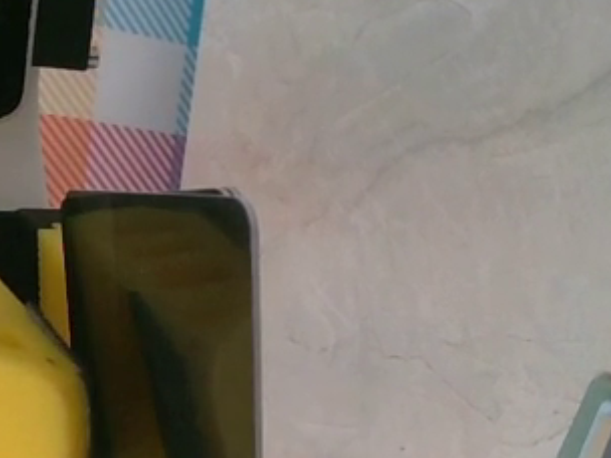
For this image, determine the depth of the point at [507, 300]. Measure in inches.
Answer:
15.5 in or so.
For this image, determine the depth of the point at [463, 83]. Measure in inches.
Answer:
17.3 in or so.
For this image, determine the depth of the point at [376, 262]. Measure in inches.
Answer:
19.0 in or so.
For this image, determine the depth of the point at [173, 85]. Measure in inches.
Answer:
31.2 in or so.
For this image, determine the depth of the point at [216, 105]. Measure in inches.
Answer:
27.5 in or so.
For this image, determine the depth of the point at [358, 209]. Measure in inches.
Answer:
19.8 in or so.
